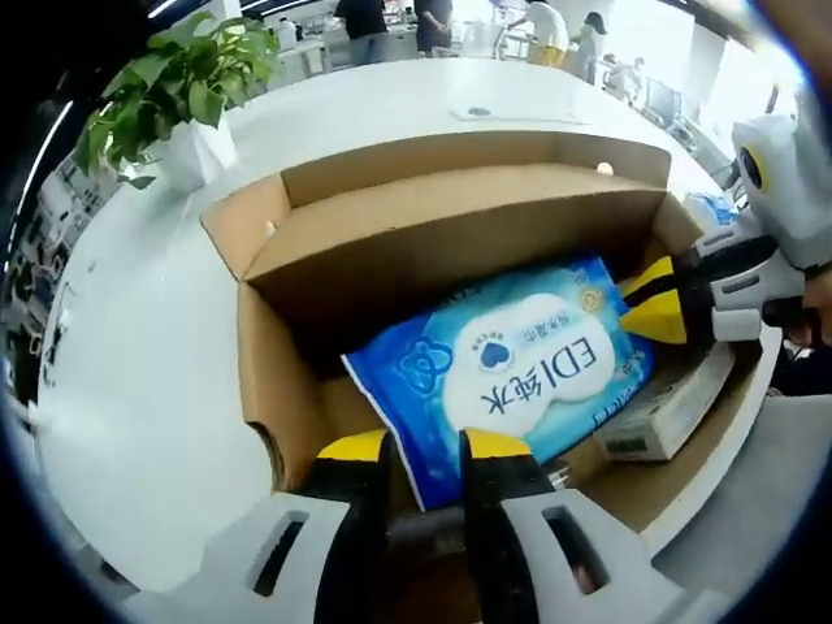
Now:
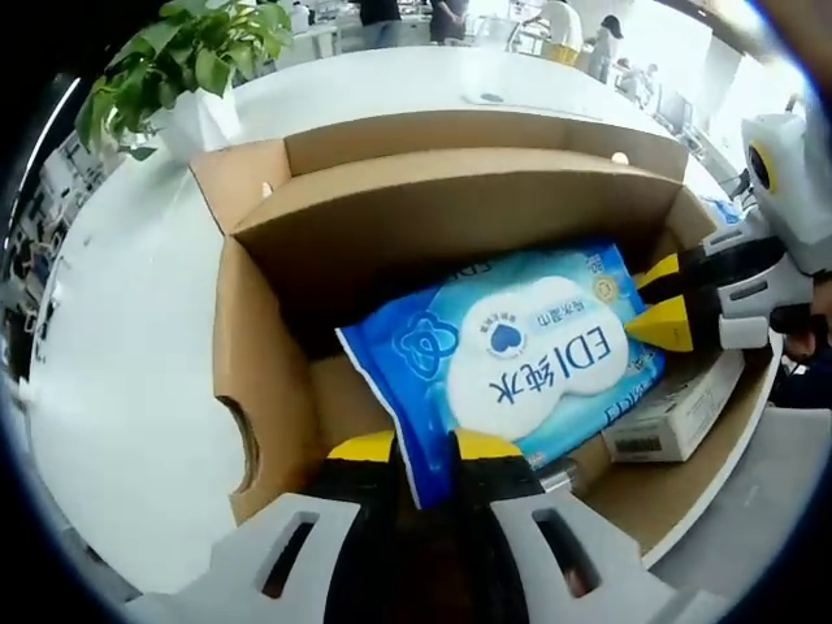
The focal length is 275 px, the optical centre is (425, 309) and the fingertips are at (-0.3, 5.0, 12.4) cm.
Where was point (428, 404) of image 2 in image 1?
[426, 417]
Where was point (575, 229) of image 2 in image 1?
[562, 244]
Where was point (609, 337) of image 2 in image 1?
[594, 346]
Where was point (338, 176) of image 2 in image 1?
[337, 213]
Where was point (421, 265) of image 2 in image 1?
[416, 292]
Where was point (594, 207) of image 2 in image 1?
[578, 224]
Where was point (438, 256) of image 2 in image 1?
[432, 283]
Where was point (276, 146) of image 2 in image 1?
[275, 183]
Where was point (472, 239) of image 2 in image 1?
[462, 266]
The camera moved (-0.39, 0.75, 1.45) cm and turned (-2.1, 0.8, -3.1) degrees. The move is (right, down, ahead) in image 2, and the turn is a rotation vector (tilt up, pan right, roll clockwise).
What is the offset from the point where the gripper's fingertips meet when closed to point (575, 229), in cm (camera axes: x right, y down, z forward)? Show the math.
Same point in image 1: (562, 244)
Lens distortion: too large to triangulate
Estimated depth: about 14.4 cm
Right of the camera: about 9.1 cm
Down from the camera: about -4.9 cm
From the fingertips = (right, down, depth) - fingertips = (9.1, -4.9, 14.4) - (-0.3, 5.0, 12.4) = (9.4, -9.9, 2.0) cm
Between the fingers? no
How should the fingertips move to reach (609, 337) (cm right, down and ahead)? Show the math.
Same point in image 1: (594, 346)
Lens distortion: too large to triangulate
Estimated depth: about 13.0 cm
Right of the camera: about 10.4 cm
Down from the camera: about 1.6 cm
From the fingertips = (right, down, depth) - fingertips = (10.4, 1.6, 13.0) - (-0.3, 5.0, 12.4) = (10.7, -3.4, 0.6) cm
Between the fingers? no
